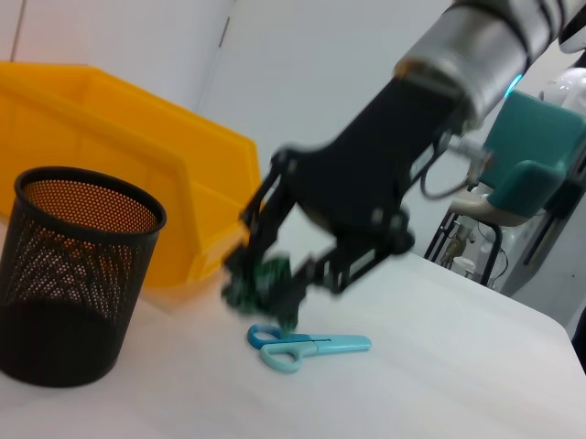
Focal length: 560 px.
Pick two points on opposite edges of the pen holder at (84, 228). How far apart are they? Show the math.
True size ≈ 12.8 cm
Edge pixels: (54, 386), (96, 173)
Size in the image = √((96 - 54)² + (386 - 173)²) = 217 px
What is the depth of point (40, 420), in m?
0.295
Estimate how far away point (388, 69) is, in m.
0.759
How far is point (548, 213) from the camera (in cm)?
183.0
